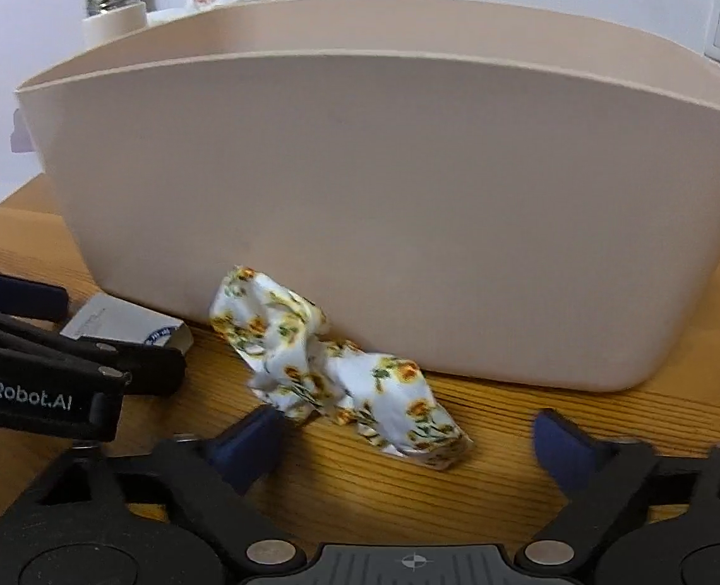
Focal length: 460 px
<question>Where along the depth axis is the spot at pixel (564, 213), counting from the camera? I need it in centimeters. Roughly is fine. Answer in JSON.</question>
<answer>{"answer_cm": 11}</answer>
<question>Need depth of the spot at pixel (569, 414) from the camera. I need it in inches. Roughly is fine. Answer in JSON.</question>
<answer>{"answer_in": 6}</answer>
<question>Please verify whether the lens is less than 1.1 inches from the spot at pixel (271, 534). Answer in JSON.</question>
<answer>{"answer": false}</answer>
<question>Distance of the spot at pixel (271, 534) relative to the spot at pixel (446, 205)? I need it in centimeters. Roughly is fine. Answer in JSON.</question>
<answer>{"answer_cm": 9}</answer>
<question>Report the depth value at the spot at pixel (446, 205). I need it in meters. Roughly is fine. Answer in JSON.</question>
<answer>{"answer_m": 0.12}</answer>
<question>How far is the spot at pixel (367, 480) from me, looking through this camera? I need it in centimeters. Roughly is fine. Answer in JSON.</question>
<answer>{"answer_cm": 14}</answer>
